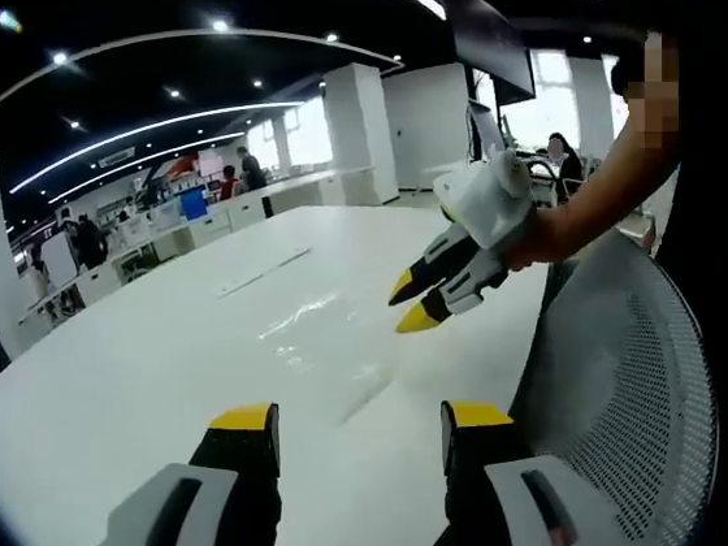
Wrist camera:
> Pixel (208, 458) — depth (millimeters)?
About 63mm from the camera.
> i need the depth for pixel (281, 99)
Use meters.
Somewhere near 4.53m.
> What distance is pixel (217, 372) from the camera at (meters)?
Close to 0.34m.
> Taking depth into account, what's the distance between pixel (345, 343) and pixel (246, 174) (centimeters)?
Straight line: 442cm.
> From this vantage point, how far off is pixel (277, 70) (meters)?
Around 3.60m.
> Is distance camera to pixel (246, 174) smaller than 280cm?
No.
